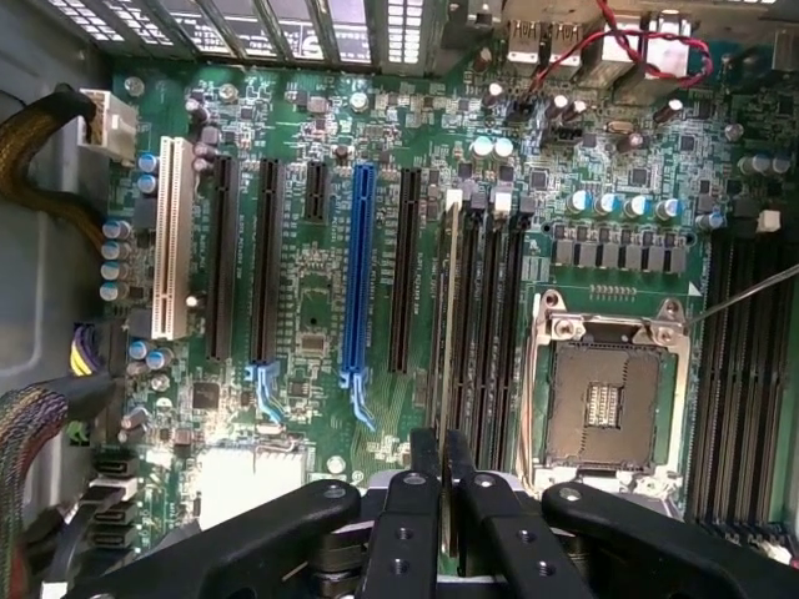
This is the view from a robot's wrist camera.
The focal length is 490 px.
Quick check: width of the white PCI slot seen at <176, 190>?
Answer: 14 mm wide.
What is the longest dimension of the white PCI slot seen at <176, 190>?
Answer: About 84 mm, I think.
